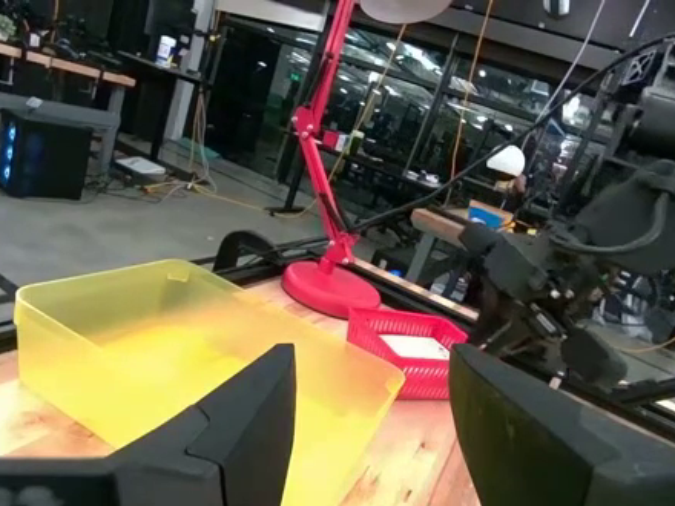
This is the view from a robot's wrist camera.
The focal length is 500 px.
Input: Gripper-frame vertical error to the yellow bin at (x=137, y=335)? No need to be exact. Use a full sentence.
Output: For the arm to point straight at the yellow bin at (x=137, y=335), its up/down shift in the gripper's own frame is 0.14 meters down.
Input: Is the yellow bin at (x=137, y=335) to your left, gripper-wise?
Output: yes
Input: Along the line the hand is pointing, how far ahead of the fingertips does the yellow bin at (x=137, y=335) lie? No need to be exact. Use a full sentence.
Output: Counting only the direction the gripper points, the yellow bin at (x=137, y=335) is ahead of the jaw tips by 0.31 meters.
